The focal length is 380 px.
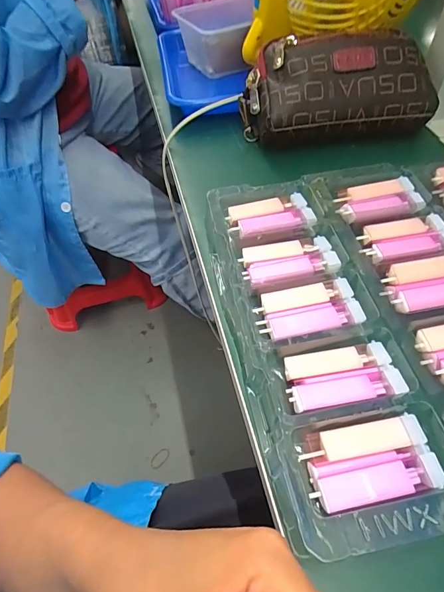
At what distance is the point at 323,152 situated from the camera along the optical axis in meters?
0.439

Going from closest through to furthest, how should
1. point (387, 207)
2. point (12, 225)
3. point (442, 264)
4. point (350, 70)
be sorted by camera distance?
point (442, 264) < point (387, 207) < point (350, 70) < point (12, 225)

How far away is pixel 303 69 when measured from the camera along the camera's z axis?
379 mm

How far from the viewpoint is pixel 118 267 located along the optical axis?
1.063m

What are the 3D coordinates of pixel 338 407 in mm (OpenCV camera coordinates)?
(70, 67, 230)

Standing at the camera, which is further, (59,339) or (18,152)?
(59,339)

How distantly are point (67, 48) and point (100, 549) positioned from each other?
797 millimetres

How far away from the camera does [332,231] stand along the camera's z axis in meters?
0.319

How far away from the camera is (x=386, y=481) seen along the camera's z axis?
207 mm

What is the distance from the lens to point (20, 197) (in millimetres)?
755

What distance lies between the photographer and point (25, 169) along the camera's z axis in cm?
73.3

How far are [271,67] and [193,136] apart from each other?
0.368 ft

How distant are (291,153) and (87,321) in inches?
37.25

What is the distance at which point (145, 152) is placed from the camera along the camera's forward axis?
1022mm

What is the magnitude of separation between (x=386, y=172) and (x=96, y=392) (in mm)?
1100

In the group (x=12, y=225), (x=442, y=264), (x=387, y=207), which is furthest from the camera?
(x=12, y=225)

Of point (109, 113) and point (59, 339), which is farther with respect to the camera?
point (59, 339)

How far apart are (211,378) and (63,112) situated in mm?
800

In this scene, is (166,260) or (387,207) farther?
(166,260)

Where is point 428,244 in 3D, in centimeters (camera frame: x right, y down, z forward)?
(16.6, -4.2, 31.0)

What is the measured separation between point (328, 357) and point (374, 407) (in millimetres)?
41

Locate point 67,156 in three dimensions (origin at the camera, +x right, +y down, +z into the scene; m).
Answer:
(-0.354, -0.320, 0.870)

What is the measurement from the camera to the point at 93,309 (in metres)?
1.183
